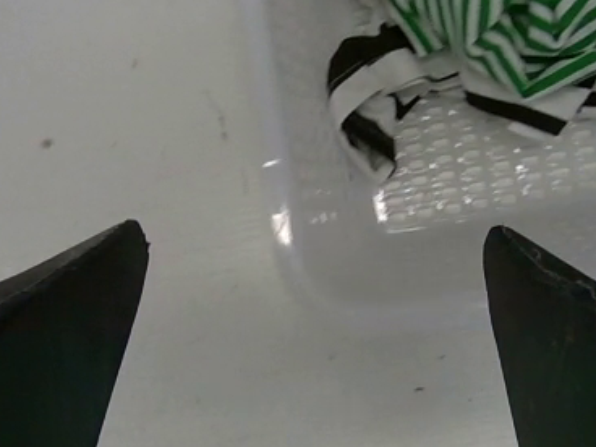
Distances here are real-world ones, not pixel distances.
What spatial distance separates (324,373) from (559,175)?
0.173 m

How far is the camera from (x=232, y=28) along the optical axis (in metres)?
0.383

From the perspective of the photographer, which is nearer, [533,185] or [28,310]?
[28,310]

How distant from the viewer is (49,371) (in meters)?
0.107

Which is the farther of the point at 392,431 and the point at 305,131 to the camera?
the point at 392,431

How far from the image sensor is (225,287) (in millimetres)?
379

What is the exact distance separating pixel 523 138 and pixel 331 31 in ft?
0.409

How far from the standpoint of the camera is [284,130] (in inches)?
10.67

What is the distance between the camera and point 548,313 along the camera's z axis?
105 mm

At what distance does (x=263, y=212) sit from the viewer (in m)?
0.376

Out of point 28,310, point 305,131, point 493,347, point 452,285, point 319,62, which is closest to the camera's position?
point 28,310

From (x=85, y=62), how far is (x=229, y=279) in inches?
6.45

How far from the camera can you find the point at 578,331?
9.1 cm

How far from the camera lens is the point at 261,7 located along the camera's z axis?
27.4 cm

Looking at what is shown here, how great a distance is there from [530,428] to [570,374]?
0.026 metres

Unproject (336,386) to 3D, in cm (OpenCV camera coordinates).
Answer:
(2.2, 9.1, 36.6)

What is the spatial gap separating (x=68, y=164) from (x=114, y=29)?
88 mm

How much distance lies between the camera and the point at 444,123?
35.5 cm

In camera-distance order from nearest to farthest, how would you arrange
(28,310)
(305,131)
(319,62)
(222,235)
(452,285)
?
(28,310) < (452,285) < (305,131) < (319,62) < (222,235)

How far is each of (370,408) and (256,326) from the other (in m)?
0.079

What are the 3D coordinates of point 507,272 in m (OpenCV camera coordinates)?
(0.043, 0.010, 0.129)

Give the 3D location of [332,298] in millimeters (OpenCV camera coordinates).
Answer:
(15, 31, 264)

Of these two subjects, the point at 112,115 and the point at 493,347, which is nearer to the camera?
the point at 493,347
